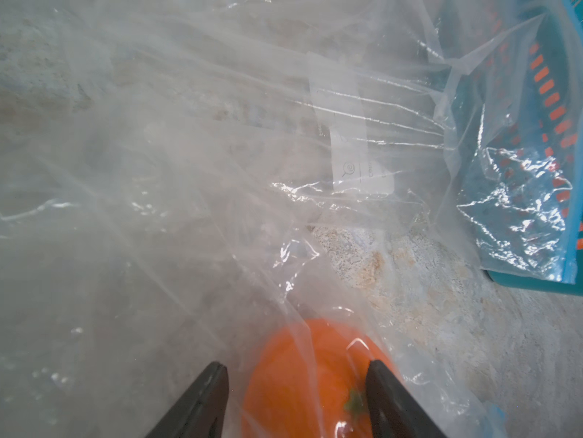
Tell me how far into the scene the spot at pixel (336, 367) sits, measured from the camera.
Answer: Maybe 94 mm.
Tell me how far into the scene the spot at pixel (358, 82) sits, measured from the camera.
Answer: Maybe 225 mm.
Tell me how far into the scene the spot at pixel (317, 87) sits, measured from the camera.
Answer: Maybe 205 mm.
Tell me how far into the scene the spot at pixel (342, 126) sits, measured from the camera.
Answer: Maybe 201 mm.
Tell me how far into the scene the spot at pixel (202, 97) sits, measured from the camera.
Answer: Maybe 166 mm.
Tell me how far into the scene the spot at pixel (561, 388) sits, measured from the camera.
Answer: Maybe 212 mm.
